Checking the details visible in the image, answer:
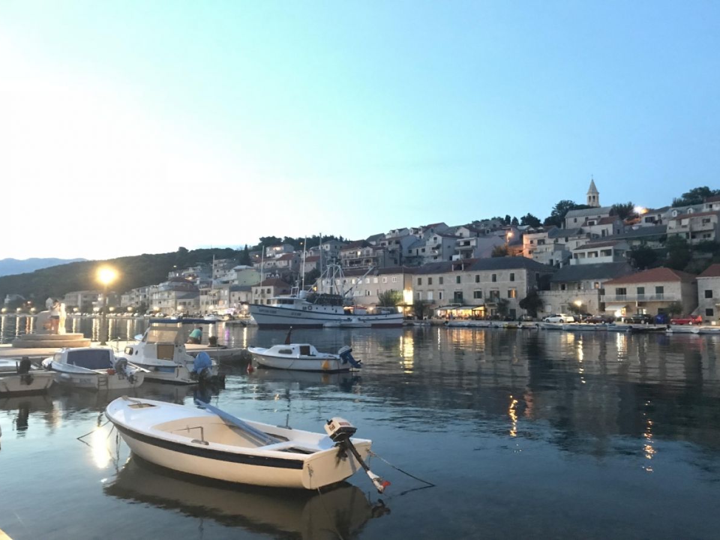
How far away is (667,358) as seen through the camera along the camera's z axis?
3203 centimetres

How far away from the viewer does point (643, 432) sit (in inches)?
535

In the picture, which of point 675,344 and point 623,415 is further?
point 675,344

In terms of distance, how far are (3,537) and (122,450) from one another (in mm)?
6572

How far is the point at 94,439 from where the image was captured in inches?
500

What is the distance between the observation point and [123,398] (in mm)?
12320

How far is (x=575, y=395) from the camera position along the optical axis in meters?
19.1

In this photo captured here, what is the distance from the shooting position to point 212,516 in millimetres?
8329

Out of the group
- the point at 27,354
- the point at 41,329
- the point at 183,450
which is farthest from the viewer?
the point at 41,329

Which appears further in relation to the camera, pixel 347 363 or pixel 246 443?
pixel 347 363

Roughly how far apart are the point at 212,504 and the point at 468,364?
22233 mm

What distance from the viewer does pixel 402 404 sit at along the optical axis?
17456mm

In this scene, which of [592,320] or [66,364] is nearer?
[66,364]

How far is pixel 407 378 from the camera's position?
2384 centimetres

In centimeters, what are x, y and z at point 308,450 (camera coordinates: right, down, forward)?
(-85, 300, 911)

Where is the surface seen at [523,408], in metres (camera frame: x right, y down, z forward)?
(4.91, 4.18, 16.58)

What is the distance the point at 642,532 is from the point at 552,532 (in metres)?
1.27

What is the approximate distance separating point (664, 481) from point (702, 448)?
9.80ft

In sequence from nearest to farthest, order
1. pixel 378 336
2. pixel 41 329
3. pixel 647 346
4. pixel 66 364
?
pixel 66 364 < pixel 41 329 < pixel 647 346 < pixel 378 336

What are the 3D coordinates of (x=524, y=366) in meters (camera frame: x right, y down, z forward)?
(8.40, 4.97, 28.25)

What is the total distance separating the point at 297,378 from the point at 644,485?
1647 centimetres

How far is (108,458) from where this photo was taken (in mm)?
11212

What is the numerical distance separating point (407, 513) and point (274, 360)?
19.3 m
